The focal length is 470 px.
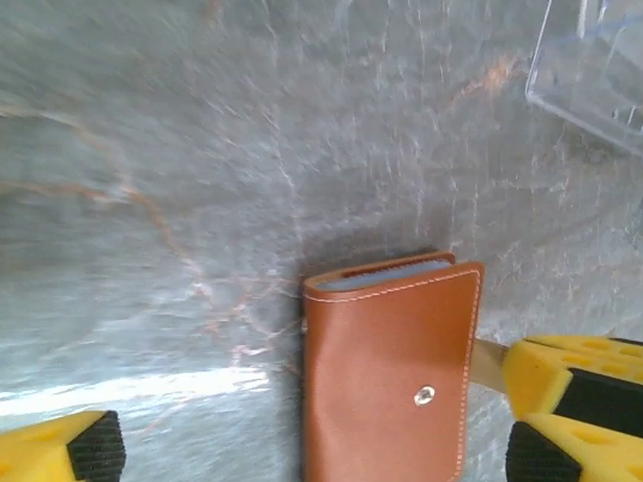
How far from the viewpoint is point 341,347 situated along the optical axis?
0.525 feet

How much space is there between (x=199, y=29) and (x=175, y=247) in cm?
6.0

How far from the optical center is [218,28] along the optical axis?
0.130 metres

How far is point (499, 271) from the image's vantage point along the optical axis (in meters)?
0.237

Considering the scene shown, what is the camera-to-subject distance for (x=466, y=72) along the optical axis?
18.9 centimetres

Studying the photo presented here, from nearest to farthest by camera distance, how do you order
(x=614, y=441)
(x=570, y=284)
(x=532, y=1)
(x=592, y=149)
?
(x=614, y=441) → (x=532, y=1) → (x=592, y=149) → (x=570, y=284)

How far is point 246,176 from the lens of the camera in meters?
0.145

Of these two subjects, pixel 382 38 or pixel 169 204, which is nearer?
pixel 169 204

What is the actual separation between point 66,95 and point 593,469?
5.11 inches

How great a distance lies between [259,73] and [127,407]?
0.354 feet

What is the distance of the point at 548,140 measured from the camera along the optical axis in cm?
23.4

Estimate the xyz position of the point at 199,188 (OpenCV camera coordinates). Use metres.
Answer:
(-0.036, -0.015, 0.137)

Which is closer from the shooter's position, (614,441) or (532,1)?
(614,441)

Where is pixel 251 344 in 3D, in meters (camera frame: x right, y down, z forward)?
(-0.024, 0.036, 0.161)

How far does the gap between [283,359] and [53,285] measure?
0.268 feet

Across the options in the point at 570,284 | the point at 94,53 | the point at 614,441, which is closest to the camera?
the point at 614,441

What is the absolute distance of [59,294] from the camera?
121 mm

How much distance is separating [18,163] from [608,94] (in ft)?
0.888

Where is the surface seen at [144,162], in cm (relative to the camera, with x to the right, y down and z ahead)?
(-4.8, -2.1, 12.7)

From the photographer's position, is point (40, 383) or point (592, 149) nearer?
point (40, 383)

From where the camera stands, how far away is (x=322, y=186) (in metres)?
0.162

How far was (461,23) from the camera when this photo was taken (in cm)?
18.2

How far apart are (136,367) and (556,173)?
218mm
